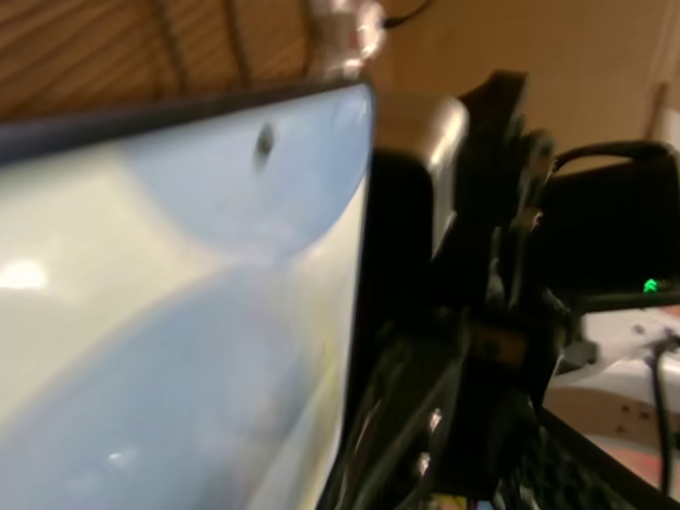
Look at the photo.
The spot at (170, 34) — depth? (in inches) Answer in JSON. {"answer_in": 10.5}
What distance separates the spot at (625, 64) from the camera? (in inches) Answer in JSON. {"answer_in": 29.9}
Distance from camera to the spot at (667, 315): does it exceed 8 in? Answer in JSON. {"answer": true}
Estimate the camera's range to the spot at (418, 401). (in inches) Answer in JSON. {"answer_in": 5.0}
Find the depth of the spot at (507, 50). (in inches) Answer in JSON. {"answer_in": 31.1}
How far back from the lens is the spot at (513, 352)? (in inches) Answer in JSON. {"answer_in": 6.0}
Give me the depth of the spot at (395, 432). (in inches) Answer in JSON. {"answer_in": 4.9}
